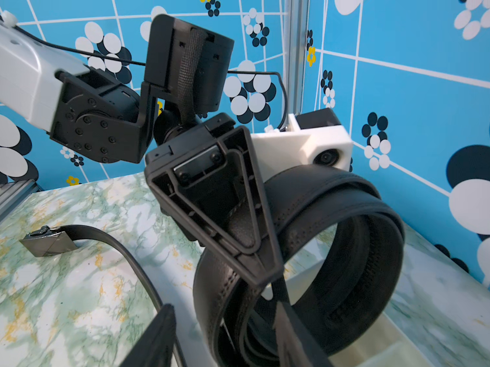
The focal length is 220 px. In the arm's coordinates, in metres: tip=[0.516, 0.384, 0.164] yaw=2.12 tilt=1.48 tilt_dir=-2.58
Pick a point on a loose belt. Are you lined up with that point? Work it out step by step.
Loose belt: at (111, 243)
Spot straight below the gripper: below the image
Error right in the image ≈ -0.175 m
Error up in the image ≈ 0.188 m
Image right, in the arm's axes = (cos(yaw), sin(yaw)) = (cos(2.12), sin(2.12)) = (-0.522, 0.853)
Image up, in the arm's axes = (-sin(yaw), cos(yaw)) = (-0.853, -0.522)
Move = error right * image right + error up * image up = -0.175 * (-0.522, 0.853) + 0.188 * (-0.853, -0.522) = (-0.069, -0.247) m
New position = tip + move = (0.516, 0.384) + (-0.069, -0.247) = (0.447, 0.137) m
Length of the move = sqrt((-0.069)^2 + (-0.247)^2) = 0.256 m
Lined up (within 0.02 m)? 0.256 >= 0.02, so no
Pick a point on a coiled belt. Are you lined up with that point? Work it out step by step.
Coiled belt: at (335, 209)
Spot straight below the gripper: below the image
Error right in the image ≈ 0.055 m
Error up in the image ≈ 0.029 m
Image right, in the arm's axes = (cos(yaw), sin(yaw)) = (cos(2.12), sin(2.12)) = (-0.522, 0.853)
Image up, in the arm's axes = (-sin(yaw), cos(yaw)) = (-0.853, -0.522)
Move = error right * image right + error up * image up = 0.055 * (-0.522, 0.853) + 0.029 * (-0.853, -0.522) = (-0.053, 0.032) m
New position = tip + move = (0.516, 0.384) + (-0.053, 0.032) = (0.463, 0.416) m
Length of the move = sqrt((-0.053)^2 + 0.032^2) = 0.062 m
Lined up (within 0.02 m)? 0.062 >= 0.02, so no
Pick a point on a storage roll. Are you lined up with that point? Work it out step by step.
Storage roll: at (385, 355)
Spot straight below the gripper: below the image
Error right in the image ≈ 0.109 m
Error up in the image ≈ 0.020 m
Image right, in the arm's axes = (cos(yaw), sin(yaw)) = (cos(2.12), sin(2.12)) = (-0.522, 0.853)
Image up, in the arm's axes = (-sin(yaw), cos(yaw)) = (-0.853, -0.522)
Move = error right * image right + error up * image up = 0.109 * (-0.522, 0.853) + 0.020 * (-0.853, -0.522) = (-0.074, 0.083) m
New position = tip + move = (0.516, 0.384) + (-0.074, 0.083) = (0.442, 0.467) m
Length of the move = sqrt((-0.074)^2 + 0.083^2) = 0.111 m
Lined up (within 0.02 m)? 0.111 >= 0.02, so no
